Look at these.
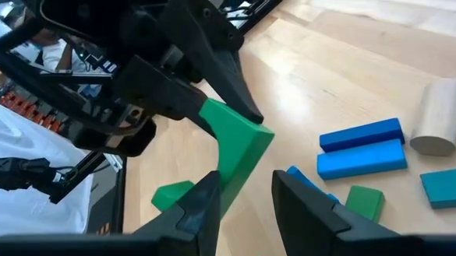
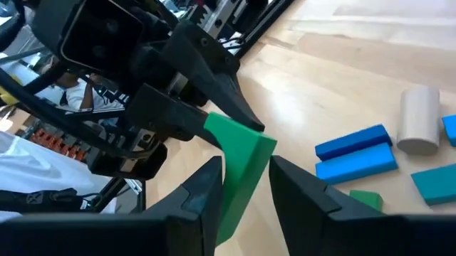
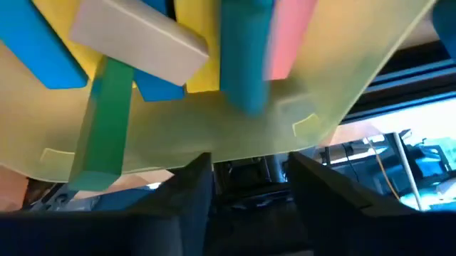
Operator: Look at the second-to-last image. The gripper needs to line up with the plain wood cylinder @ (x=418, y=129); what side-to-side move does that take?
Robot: 15.8 cm to the right, more or less.
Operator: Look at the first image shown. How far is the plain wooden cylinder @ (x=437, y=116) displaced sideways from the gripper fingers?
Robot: Roughly 16.1 cm to the right.
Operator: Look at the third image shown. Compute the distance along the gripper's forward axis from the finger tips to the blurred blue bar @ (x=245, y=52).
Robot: Looks like 3.3 cm.
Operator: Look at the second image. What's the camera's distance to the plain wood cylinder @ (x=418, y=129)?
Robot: Its depth is about 20.2 cm.
